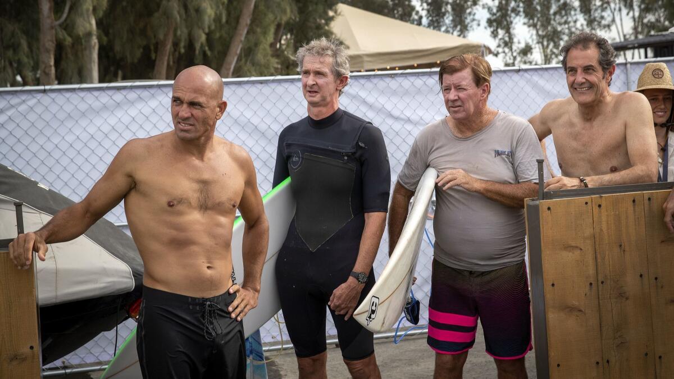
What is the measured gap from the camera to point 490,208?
348 cm

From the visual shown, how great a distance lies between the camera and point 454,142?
3.57 m

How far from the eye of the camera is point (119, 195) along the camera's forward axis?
2.81m

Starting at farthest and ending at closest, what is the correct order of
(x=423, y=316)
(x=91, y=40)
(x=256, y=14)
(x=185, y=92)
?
(x=256, y=14), (x=91, y=40), (x=423, y=316), (x=185, y=92)

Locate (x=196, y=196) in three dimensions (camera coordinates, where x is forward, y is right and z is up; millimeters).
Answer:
(2893, -597, -31)

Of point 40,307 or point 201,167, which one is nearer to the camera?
point 201,167

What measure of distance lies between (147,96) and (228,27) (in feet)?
28.4

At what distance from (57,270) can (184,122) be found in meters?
1.47

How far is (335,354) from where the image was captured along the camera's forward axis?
579cm

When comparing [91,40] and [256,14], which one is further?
[256,14]

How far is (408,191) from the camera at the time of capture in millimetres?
3783

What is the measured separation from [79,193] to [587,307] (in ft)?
13.4

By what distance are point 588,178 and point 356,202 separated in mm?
1182

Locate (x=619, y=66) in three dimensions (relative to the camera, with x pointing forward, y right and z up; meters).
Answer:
(6.31, 2.62, 1.14)

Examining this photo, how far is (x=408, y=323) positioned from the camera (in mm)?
6223

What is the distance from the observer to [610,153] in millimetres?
3617

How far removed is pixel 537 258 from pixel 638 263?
1.68ft

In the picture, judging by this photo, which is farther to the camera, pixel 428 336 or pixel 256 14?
pixel 256 14

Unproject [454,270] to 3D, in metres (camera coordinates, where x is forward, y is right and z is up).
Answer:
(3.56, 0.61, -0.43)

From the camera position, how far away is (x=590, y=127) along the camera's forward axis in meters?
3.69

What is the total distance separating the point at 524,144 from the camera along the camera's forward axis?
11.3 feet

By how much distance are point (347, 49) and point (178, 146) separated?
39.4 feet

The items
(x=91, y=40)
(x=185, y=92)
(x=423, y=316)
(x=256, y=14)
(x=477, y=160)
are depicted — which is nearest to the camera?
(x=185, y=92)
